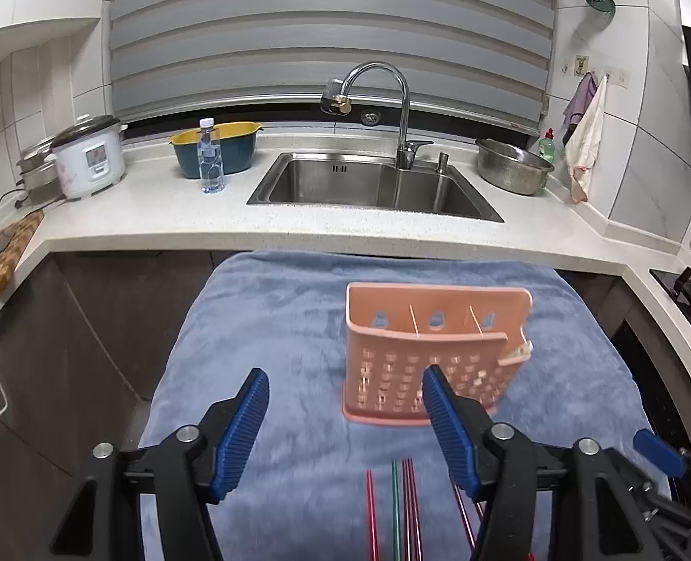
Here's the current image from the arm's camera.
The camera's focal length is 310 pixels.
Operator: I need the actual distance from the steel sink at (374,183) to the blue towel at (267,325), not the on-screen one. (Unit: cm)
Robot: 69.6 centimetres
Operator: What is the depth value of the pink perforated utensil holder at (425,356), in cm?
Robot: 25.3 centimetres
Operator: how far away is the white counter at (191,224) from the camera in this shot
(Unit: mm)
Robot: 556 millimetres
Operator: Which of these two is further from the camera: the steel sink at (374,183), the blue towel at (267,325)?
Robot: the steel sink
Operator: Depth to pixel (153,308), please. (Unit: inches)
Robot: 26.1 inches
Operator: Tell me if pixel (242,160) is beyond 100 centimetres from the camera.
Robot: no
